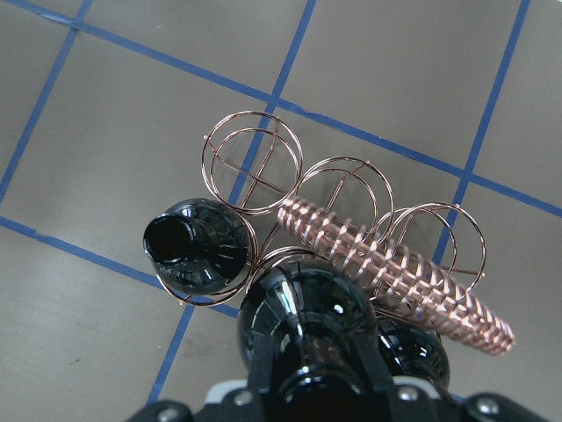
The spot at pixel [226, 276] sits 0.284 metres from the camera.
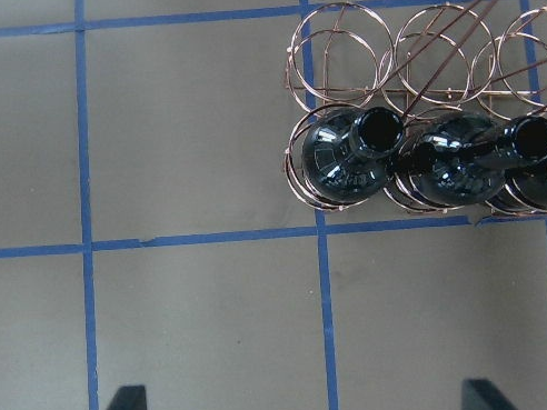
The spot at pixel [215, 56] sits 0.546 metres from the camera.
